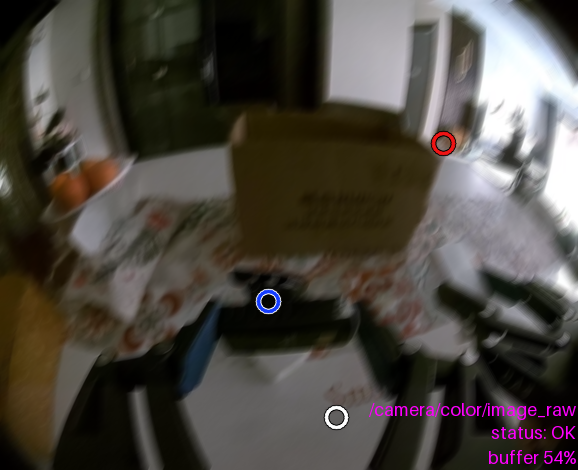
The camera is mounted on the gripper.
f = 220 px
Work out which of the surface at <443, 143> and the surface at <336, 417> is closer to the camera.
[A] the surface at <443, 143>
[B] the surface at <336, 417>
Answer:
B
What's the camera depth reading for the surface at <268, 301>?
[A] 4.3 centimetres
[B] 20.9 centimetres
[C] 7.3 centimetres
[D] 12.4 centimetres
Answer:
D
